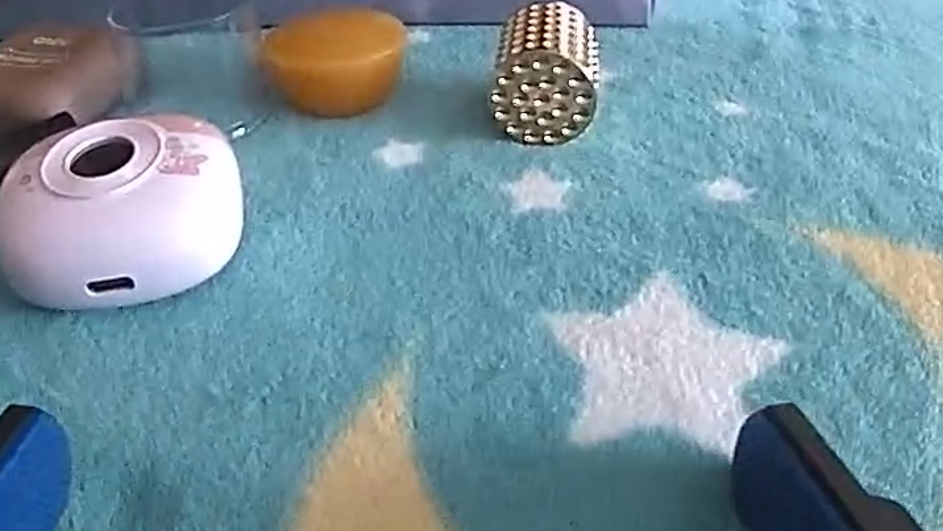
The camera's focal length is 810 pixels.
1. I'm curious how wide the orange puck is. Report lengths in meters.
approximately 0.037 metres
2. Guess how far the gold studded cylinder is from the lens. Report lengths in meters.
approximately 0.176 metres
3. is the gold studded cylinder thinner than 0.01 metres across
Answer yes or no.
no
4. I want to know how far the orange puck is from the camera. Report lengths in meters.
approximately 0.193 metres
